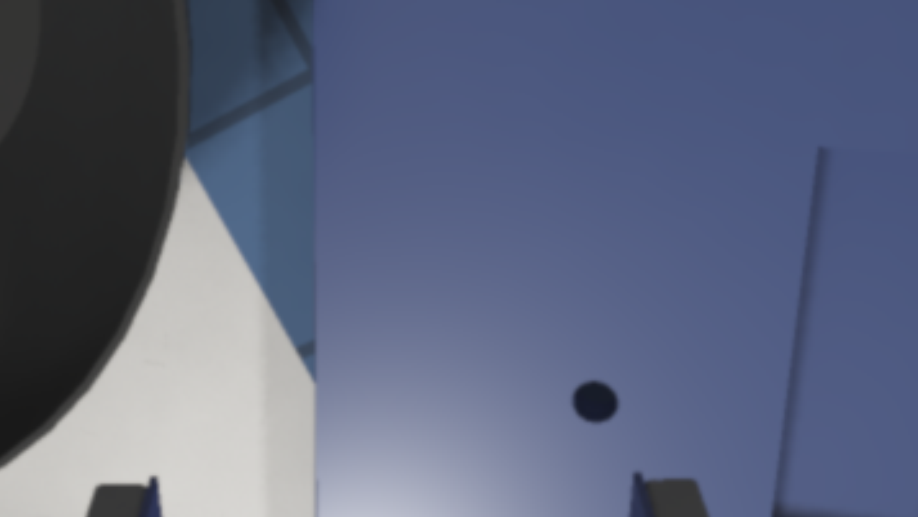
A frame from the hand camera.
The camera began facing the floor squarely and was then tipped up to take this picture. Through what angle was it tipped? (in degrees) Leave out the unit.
22
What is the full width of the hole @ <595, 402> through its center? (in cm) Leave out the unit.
0.8
